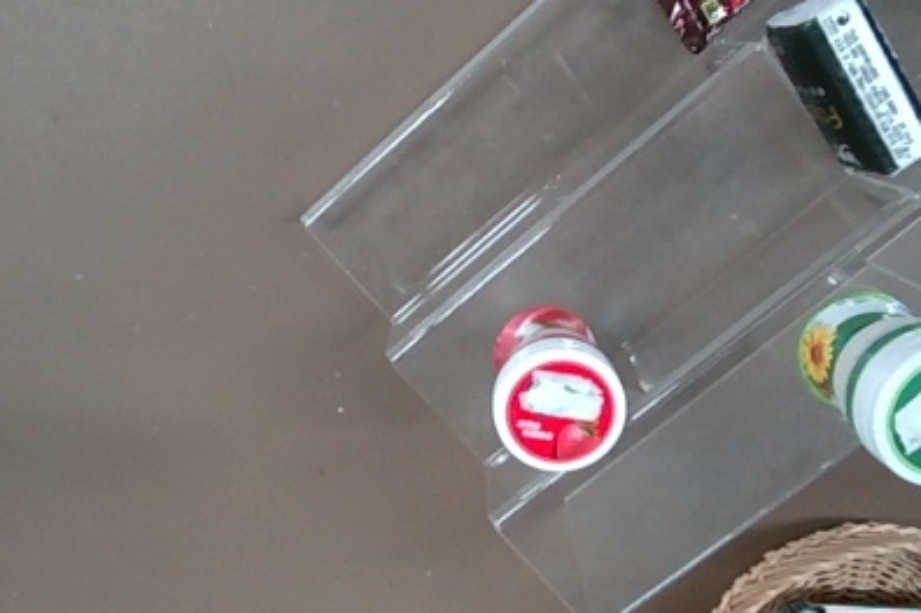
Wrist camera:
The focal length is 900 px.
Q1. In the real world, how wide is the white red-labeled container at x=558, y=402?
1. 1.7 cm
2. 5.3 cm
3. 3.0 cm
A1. 2

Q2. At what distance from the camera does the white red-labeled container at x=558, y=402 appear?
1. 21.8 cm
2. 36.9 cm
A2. 2

